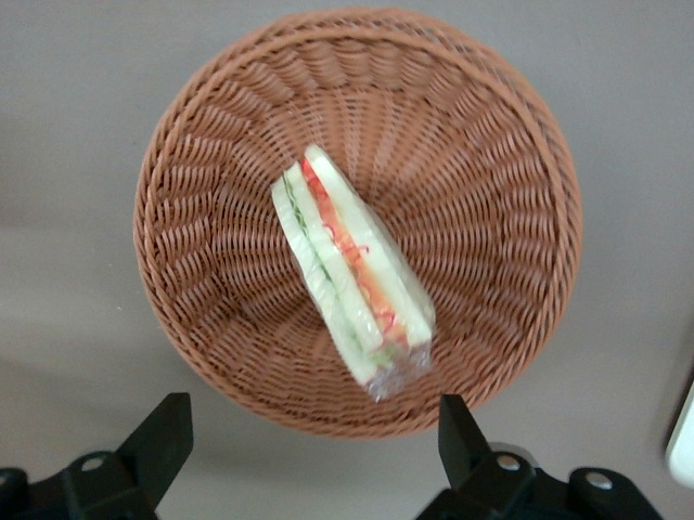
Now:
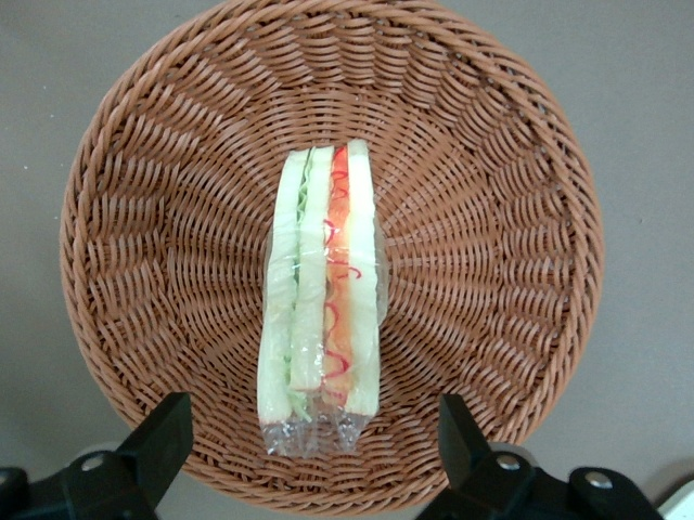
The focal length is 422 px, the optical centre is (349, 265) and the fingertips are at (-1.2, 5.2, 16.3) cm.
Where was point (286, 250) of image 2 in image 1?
[311, 263]
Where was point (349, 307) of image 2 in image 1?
[373, 276]
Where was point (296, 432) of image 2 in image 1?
[387, 378]
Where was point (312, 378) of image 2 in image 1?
[374, 339]
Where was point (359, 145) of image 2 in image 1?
[315, 150]
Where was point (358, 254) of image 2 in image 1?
[358, 234]
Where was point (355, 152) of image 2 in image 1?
[314, 157]
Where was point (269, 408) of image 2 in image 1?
[361, 373]
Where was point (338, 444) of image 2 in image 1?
[416, 371]
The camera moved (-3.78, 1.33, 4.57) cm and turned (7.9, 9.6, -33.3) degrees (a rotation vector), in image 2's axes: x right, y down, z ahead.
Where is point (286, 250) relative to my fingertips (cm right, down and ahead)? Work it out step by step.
Match in image 1: (311, 263)
Lens distortion: small
Without the rotation = (311, 263) rotated by (-7.9, -9.6, 33.3) degrees = (232, 277)
Parallax in x = 232 - 286 = -54 px
Pixels from centre = 232 - 349 = -117 px
Depth = (focal length * move right - pixels from centre * move ahead) / parallax = (422 * (-3.78) - (-117) * 4.57) / (-54) = (-1595.16 - (-534.69)) / (-54) = -1060.47 / (-54) = 19.6 cm
Right of the camera = (x - centre x) * depth / focal length = (286 - 349) * 19.6 / 422 = -2.9 cm
Down from the camera = (y - centre y) * depth / focal length = (250 - 265) * 19.6 / 422 = -0.7 cm
Offset = (right, down, depth) - fingertips = (-2.9, -0.7, 19.6) - (-1.2, 5.2, 16.3) = (-1.7, -5.9, 3.3) cm
Between the fingers? no
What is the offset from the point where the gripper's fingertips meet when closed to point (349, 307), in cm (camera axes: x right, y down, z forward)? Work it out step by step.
Match in image 1: (373, 276)
Lens distortion: small
Without the rotation = (373, 276) rotated by (-7.9, -9.6, 33.3) degrees = (279, 323)
Parallax in x = 279 - 349 = -70 px
Pixels from centre = 279 - 349 = -70 px
Depth = (focal length * move right - pixels from centre * move ahead) / parallax = (422 * (-3.78) - (-70) * 4.57) / (-70) = (-1595.16 - (-319.9)) / (-70) = -1275.26 / (-70) = 18.2 cm
Right of the camera = (x - centre x) * depth / focal length = (349 - 349) * 18.2 / 422 = 0.0 cm
Down from the camera = (y - centre y) * depth / focal length = (307 - 265) * 18.2 / 422 = 1.8 cm
Offset = (right, down, depth) - fingertips = (0.0, 1.8, 18.2) - (-1.2, 5.2, 16.3) = (1.2, -3.4, 1.9) cm
Between the fingers? no
